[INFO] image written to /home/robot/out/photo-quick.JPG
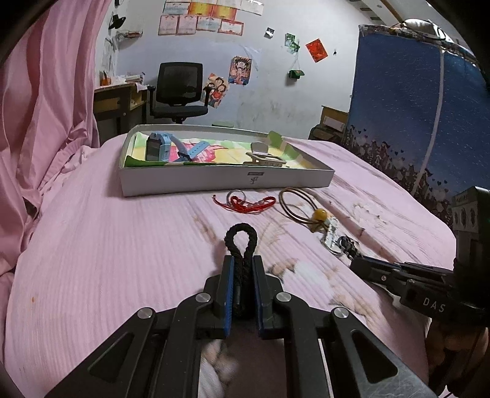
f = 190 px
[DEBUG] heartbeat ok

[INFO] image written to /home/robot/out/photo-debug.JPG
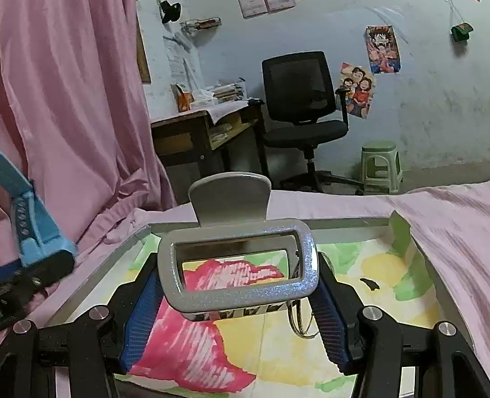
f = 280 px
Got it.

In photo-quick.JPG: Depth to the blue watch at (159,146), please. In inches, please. 8.0
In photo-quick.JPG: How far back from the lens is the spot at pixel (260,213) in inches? 7.7
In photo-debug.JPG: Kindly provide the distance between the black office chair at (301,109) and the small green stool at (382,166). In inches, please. 25.5
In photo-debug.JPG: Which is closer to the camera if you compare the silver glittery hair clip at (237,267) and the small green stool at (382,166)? silver glittery hair clip
